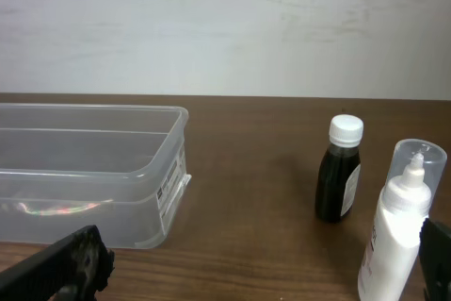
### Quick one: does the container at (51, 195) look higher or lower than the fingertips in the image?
higher

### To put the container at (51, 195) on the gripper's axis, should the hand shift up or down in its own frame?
down

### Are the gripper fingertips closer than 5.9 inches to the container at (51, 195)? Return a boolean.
false

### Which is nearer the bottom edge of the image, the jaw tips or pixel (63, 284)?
pixel (63, 284)

